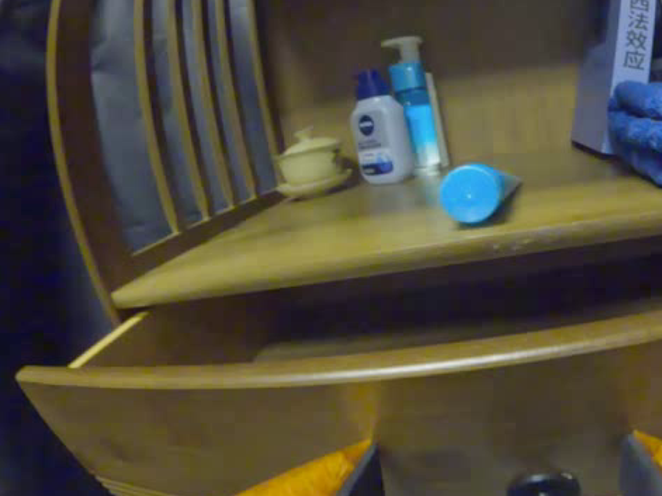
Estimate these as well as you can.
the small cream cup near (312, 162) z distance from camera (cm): 50
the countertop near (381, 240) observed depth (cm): 25
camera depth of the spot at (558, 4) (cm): 43
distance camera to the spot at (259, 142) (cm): 56
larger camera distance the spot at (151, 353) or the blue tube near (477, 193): spot at (151, 353)
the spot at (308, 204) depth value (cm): 48
